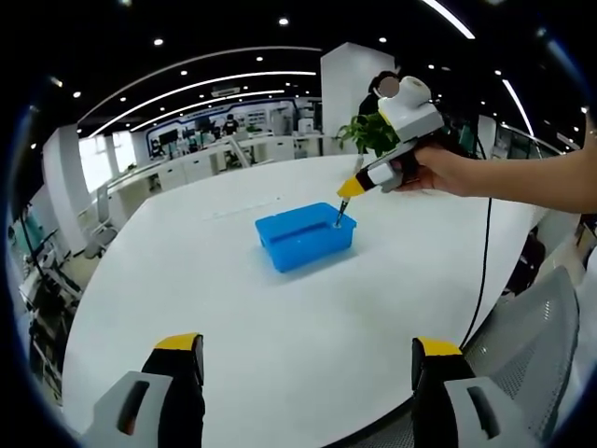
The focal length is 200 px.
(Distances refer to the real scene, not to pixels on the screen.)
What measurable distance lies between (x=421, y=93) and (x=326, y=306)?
0.307 meters

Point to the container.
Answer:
(306, 236)

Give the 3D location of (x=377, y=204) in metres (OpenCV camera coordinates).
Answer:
(0.201, -0.109, 0.545)

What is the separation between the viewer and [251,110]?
4.106 m

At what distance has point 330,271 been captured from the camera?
13.18 inches

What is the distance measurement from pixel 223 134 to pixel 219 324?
526.3 cm

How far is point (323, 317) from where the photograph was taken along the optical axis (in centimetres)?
25.9

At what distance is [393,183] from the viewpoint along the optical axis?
0.761ft

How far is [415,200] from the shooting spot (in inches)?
22.70

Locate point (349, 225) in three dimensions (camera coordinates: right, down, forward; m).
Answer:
(0.078, -0.032, 0.369)

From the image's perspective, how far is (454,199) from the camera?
60.1 centimetres

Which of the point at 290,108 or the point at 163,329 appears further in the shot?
the point at 290,108

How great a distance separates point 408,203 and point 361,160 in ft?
1.866

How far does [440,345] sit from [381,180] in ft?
0.661

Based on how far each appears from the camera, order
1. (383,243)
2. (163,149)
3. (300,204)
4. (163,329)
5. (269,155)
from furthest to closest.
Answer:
(163,149)
(269,155)
(300,204)
(383,243)
(163,329)

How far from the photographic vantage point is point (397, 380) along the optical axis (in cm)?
17.2

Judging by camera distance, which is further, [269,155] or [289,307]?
[269,155]

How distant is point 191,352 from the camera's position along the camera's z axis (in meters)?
0.072
